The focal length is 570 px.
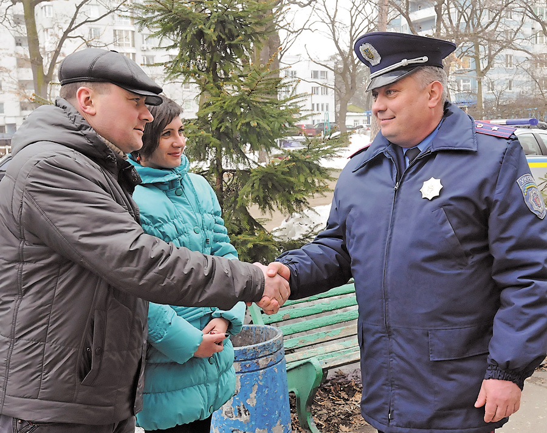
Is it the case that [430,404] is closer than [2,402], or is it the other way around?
[2,402]

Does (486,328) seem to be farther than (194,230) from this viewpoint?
No

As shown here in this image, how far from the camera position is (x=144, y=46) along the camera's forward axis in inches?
2208

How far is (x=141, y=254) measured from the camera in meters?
1.99

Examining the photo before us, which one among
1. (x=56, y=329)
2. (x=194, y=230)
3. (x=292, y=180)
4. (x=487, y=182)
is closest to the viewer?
(x=56, y=329)

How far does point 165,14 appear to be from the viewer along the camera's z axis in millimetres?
4805

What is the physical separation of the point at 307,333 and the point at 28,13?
1603 centimetres

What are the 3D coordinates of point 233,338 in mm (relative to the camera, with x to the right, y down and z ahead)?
(-269, 814, 3783)

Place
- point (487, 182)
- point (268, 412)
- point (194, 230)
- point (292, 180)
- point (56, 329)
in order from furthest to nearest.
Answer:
point (292, 180) → point (268, 412) → point (194, 230) → point (487, 182) → point (56, 329)

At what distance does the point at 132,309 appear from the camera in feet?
6.89

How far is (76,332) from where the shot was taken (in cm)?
191

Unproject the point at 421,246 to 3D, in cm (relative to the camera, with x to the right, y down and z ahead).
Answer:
(60, 12, 229)

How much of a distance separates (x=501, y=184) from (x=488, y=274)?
36 cm

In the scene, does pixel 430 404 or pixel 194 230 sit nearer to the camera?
pixel 430 404

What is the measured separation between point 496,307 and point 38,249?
5.75ft

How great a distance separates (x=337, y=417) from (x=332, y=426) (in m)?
0.13

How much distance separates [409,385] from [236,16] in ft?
11.9

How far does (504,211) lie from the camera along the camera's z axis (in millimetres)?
2182

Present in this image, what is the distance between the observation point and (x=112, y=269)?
192 cm

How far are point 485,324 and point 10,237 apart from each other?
1804 mm

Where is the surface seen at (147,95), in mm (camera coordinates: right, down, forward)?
(-493, -473, 2221)

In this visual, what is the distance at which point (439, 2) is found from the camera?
2009cm

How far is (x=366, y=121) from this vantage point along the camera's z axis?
6331cm
